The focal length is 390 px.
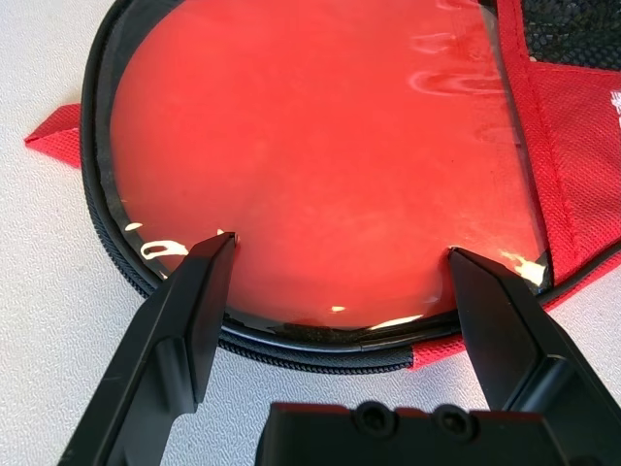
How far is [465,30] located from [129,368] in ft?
0.628

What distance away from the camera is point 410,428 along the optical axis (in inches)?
2.31

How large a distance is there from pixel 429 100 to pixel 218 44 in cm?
9.1

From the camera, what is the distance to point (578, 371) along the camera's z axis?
0.074 meters

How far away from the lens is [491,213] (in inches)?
5.86

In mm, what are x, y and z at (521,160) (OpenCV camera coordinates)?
(88, -31, 158)

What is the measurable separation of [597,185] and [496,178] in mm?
38

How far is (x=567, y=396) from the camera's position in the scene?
77 millimetres

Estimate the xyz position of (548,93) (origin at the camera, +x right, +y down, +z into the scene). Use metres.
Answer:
(0.103, -0.062, 0.165)

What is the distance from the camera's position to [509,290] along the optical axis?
0.095 m

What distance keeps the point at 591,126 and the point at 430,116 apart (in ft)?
0.226

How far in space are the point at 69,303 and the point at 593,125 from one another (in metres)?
0.229

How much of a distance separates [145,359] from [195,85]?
119 millimetres

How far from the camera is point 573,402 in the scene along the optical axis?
7.5 cm

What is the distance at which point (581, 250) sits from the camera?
0.143 metres

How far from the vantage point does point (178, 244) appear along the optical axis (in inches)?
5.36

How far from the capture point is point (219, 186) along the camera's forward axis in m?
0.142

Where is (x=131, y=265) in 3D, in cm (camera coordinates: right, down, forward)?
(-6.0, 1.0, 12.9)
